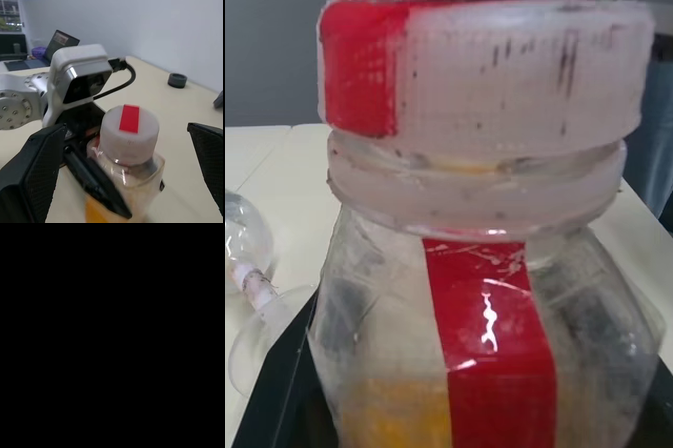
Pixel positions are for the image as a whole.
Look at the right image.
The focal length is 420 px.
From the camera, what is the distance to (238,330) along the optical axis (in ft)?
0.794

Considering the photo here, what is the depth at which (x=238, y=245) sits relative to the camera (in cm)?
24.4

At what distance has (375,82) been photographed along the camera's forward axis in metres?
0.065

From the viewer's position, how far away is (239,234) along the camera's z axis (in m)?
0.247

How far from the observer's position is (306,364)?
6.3 cm

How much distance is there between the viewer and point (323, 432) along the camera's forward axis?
6.1 centimetres

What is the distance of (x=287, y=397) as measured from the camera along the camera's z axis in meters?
0.058

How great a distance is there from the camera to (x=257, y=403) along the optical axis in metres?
0.058

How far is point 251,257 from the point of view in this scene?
24.6cm
